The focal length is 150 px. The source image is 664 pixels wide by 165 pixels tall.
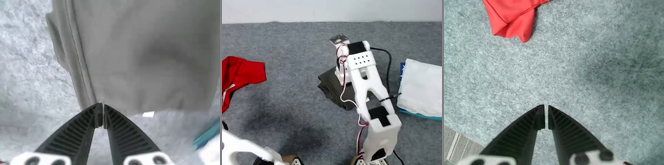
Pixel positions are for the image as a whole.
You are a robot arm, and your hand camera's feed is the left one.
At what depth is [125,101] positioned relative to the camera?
21.7cm

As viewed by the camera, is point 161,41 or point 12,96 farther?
point 12,96

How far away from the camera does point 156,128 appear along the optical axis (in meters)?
0.235

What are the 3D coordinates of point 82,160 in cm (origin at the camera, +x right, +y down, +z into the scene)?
(-1.7, 4.3, 8.7)

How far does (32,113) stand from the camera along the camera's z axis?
0.227 metres

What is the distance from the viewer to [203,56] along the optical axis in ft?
0.616

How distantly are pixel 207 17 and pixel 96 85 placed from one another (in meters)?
0.150

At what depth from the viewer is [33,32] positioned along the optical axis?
0.179 meters

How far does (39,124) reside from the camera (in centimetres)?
23.5

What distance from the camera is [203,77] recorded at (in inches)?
7.83

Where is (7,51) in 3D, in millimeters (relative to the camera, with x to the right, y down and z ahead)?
(-128, -38, 188)

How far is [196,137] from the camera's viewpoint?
0.794 ft

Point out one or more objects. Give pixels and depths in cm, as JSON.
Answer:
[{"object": "small white tag", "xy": [148, 114], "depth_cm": 22.5}]

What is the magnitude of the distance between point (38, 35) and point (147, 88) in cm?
14.9

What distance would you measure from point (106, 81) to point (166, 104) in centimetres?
9.1

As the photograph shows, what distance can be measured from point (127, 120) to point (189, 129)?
169 millimetres

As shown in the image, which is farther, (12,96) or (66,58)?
(12,96)
